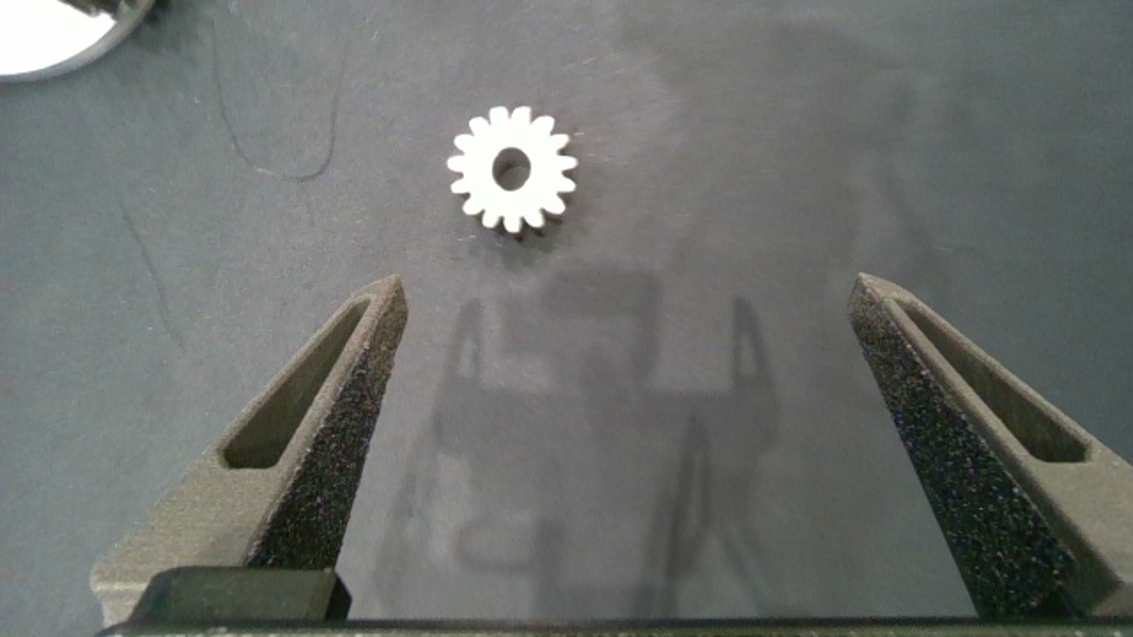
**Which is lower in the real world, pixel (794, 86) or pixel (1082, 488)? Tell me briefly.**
It's pixel (794, 86).

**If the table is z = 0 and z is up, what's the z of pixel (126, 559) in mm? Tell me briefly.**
It's 159 millimeters up.

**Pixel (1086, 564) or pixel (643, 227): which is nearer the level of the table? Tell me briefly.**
It's pixel (643, 227).

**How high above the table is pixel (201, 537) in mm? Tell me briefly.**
It's 157 millimeters up.

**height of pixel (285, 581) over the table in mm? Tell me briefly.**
Its height is 162 millimeters.

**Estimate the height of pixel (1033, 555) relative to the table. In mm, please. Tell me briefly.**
Its height is 151 millimeters.

